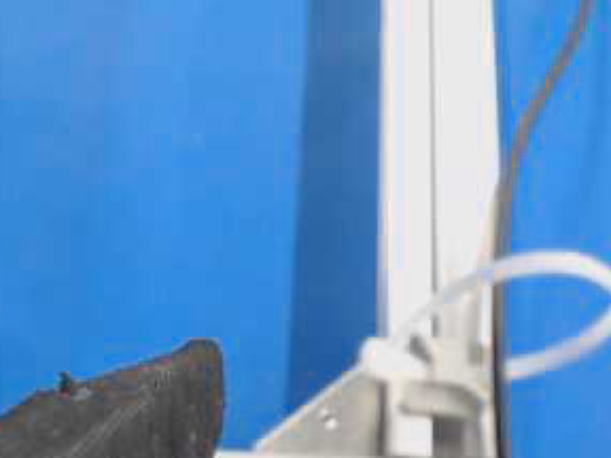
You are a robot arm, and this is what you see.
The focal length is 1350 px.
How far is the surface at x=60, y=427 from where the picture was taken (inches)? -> ~4.4 inches
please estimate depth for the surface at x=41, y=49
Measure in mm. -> ~412 millimeters
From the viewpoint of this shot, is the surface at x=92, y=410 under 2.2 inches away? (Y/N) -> N
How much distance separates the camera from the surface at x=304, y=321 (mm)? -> ~358 millimeters
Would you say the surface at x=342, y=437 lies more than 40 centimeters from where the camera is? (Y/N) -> N
